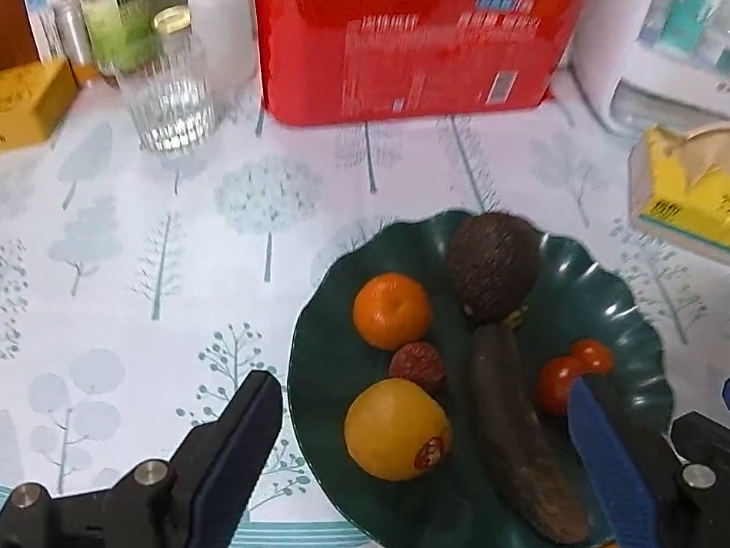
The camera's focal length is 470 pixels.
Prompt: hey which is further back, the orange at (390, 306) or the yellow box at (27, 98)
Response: The yellow box.

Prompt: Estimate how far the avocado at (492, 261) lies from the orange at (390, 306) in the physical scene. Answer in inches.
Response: 2.7 inches.

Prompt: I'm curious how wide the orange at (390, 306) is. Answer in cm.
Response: 4.7 centimeters.

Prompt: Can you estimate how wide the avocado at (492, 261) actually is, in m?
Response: 0.059 meters.

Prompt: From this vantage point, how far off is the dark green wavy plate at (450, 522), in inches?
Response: 9.1 inches.

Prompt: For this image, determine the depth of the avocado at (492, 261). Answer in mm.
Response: 285 millimeters.

